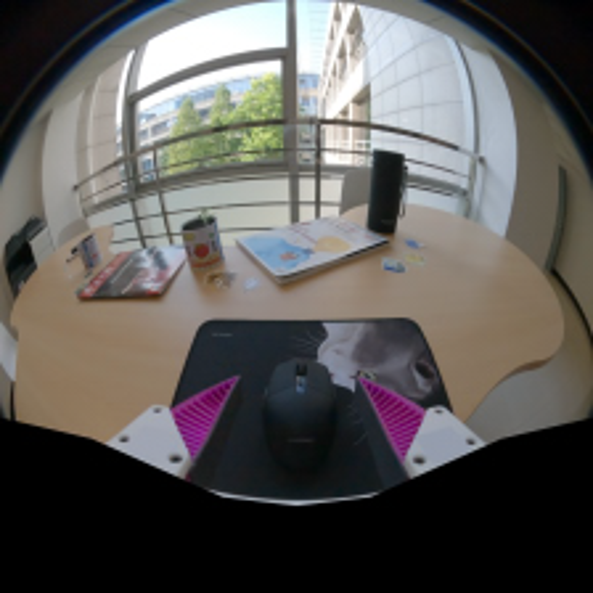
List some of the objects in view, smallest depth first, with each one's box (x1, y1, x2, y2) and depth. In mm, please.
1. black computer mouse: [262, 360, 336, 471]; 173 mm
2. black mouse pad: [172, 318, 450, 500]; 251 mm
3. small sticker: [244, 278, 259, 291]; 370 mm
4. tin can: [183, 217, 225, 267]; 380 mm
5. red magazine: [77, 246, 185, 299]; 409 mm
6. small sticker: [381, 257, 405, 273]; 420 mm
7. white book: [236, 217, 389, 283]; 430 mm
8. black cylindrical speaker: [368, 151, 405, 233]; 455 mm
9. gray chair: [339, 167, 371, 214]; 1138 mm

